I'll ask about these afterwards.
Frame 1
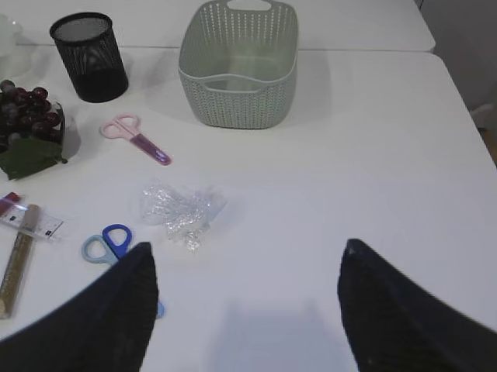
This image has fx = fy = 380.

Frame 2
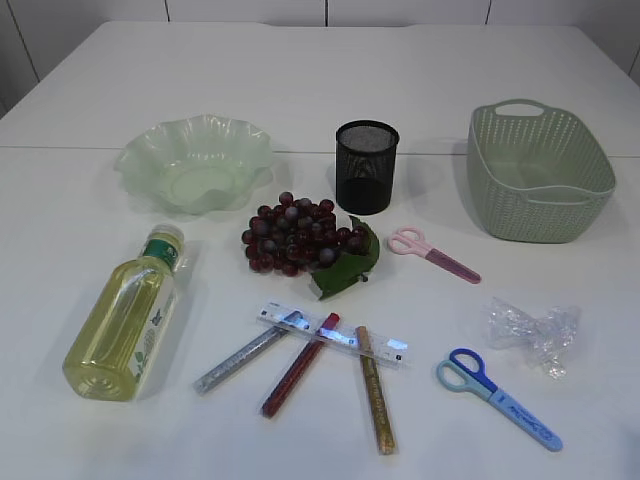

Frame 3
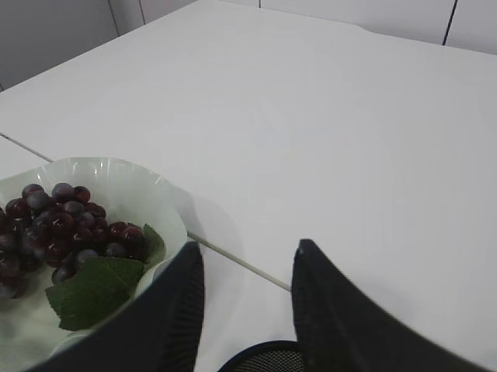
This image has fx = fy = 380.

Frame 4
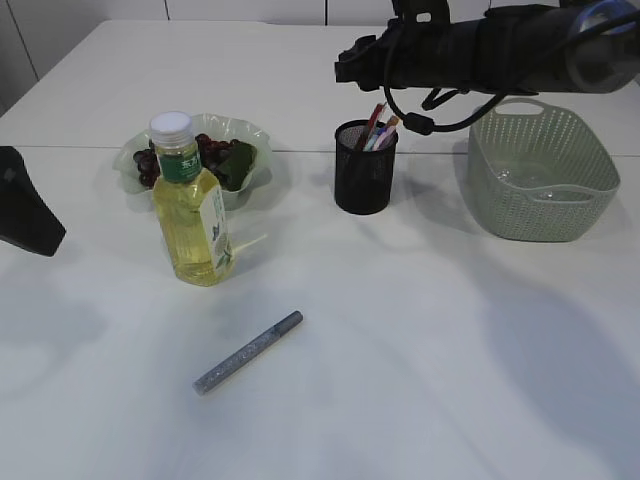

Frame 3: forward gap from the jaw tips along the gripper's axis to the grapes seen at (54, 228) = 16.6 cm.
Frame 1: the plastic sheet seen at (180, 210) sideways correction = Left: 7.2 cm.
